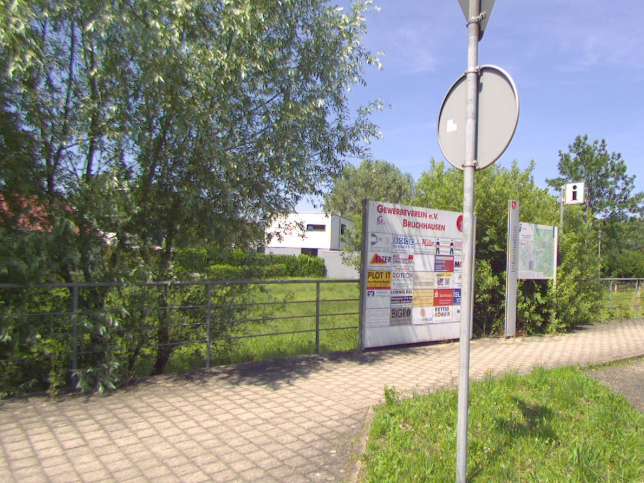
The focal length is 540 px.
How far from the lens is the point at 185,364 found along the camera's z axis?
10.8 meters

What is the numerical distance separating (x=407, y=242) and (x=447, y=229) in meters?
0.94

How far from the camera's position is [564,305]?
10320 millimetres

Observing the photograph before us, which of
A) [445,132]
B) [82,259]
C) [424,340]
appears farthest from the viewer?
[424,340]

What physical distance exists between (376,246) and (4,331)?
4.53 metres

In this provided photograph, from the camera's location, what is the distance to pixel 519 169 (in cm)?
1155

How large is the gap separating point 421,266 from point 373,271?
1.06 metres

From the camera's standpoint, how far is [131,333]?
19.7 ft

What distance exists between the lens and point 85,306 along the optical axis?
6.16 m

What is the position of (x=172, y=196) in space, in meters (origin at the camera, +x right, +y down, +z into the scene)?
(-1.68, -0.48, 6.36)

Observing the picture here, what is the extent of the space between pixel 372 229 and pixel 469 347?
7.89 ft

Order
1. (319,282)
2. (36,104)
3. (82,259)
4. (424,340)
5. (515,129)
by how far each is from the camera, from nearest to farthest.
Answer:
1. (515,129)
2. (36,104)
3. (82,259)
4. (319,282)
5. (424,340)

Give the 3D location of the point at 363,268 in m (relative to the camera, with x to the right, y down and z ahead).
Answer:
(0.61, 0.37, 7.63)

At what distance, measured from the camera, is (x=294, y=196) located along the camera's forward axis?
8.45m

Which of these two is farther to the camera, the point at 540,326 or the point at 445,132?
the point at 540,326

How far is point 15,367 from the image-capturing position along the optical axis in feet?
18.6

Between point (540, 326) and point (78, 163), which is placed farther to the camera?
point (540, 326)

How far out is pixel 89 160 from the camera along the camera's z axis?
7.23 meters

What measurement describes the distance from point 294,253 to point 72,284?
4954 cm

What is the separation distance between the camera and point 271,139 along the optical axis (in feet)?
20.5

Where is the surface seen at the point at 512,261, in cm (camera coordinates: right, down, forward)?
(340, 34, 930)

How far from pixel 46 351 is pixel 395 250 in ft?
15.0

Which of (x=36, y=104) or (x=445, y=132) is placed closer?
(x=445, y=132)
